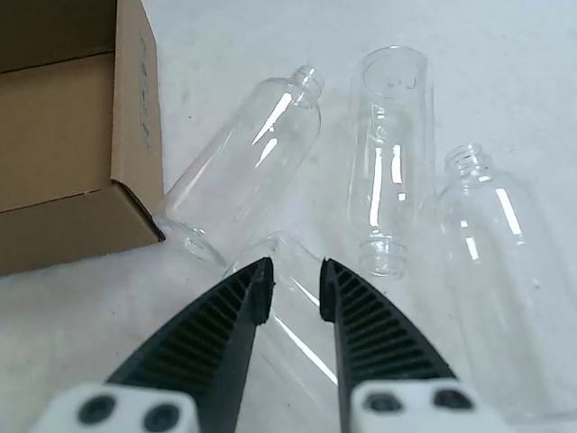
How far does the camera sit from the box at (71, 135)? -> 24.3 centimetres
How far does the camera sit from the point at (526, 401)? -> 16.8 centimetres
How far does the camera sit from the point at (254, 39)? -> 28.7 centimetres
